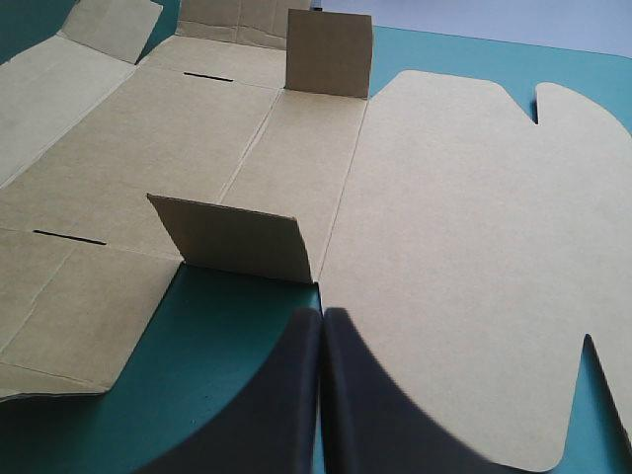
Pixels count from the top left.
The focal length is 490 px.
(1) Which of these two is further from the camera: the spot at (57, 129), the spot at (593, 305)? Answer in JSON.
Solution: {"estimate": "spot at (57, 129)"}
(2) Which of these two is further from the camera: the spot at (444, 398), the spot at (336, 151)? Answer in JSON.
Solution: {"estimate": "spot at (336, 151)"}
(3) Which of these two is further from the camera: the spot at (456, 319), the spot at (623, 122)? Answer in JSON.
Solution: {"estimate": "spot at (623, 122)"}
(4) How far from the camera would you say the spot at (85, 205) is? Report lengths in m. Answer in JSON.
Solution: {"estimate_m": 0.384}
